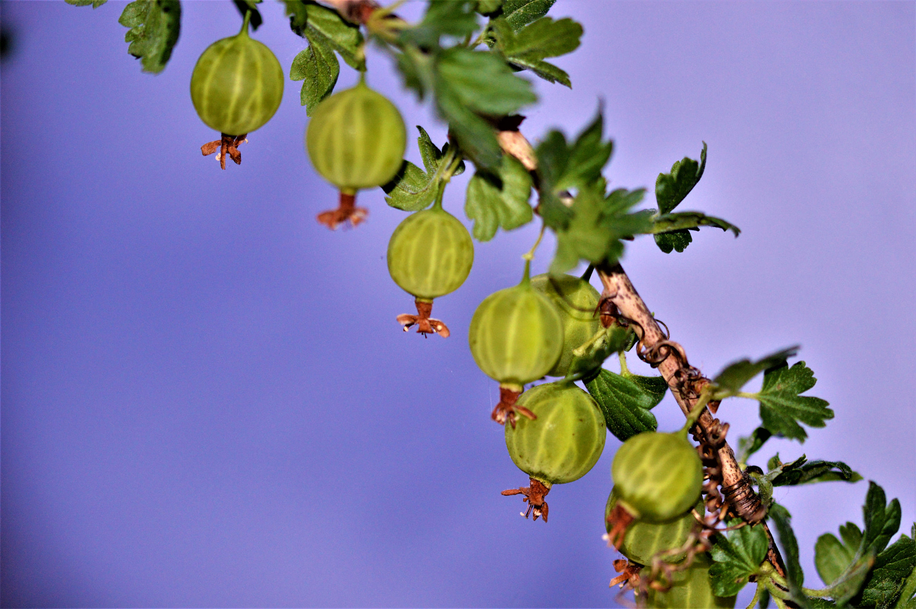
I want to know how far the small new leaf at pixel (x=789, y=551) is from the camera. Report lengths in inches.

6.9 in

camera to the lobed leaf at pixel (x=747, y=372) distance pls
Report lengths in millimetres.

172 mm

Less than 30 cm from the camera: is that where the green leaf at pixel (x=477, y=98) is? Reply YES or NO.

YES

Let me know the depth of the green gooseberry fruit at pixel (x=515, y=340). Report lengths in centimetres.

17.4 cm

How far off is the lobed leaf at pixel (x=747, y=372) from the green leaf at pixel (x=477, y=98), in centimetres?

6.2 cm

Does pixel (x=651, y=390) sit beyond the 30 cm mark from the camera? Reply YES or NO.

NO

